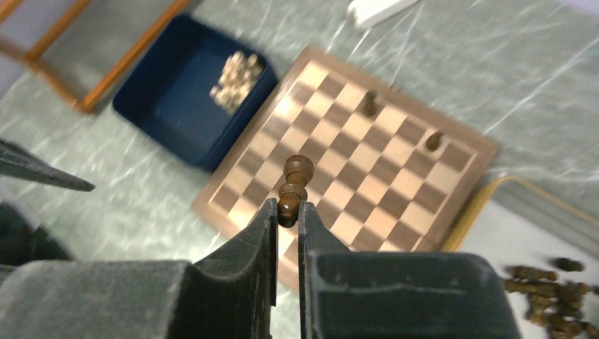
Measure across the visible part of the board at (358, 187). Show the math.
True size ~ 29.0 cm
Edges: (245, 128), (445, 233)
Size in pixels = sqrt((445 - 245)**2 + (233 - 128)**2) = 226 px
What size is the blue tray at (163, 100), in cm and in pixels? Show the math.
True size ~ 19.7 cm
Edges: (158, 141), (233, 38)
Size in pixels = sqrt((233 - 158)**2 + (141 - 38)**2) = 127 px
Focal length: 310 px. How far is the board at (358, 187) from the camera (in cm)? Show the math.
Depth = focal length * true size / size in pixels = 310 * 29.0 / 226 = 39.8 cm
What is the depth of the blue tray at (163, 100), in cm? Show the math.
Depth = focal length * true size / size in pixels = 310 * 19.7 / 127 = 48.1 cm
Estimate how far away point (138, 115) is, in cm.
48.4
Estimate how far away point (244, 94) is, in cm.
43.9
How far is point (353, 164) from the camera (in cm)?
39.3
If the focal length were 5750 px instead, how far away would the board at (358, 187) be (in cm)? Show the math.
Depth = focal length * true size / size in pixels = 5750 * 29.0 / 226 = 737.8 cm
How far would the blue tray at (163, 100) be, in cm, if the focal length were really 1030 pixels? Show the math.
Depth = focal length * true size / size in pixels = 1030 * 19.7 / 127 = 159.8 cm
